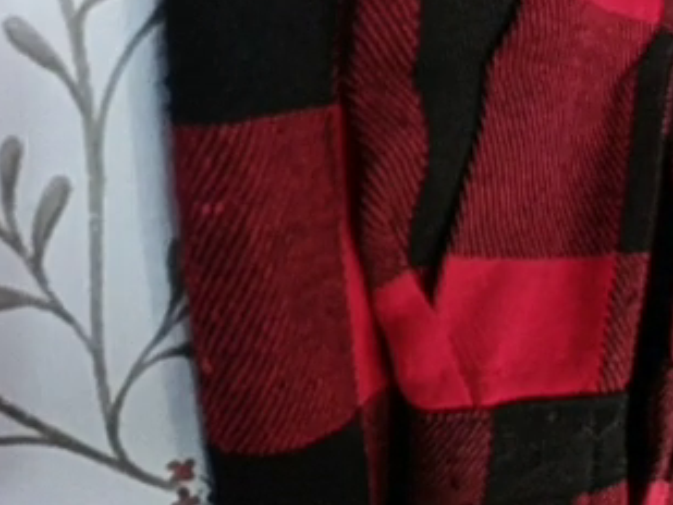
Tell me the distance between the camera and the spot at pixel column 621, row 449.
10.6cm.
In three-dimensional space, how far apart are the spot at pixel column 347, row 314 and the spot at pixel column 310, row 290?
0.7cm.
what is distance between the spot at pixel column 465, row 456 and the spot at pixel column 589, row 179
4.2cm.
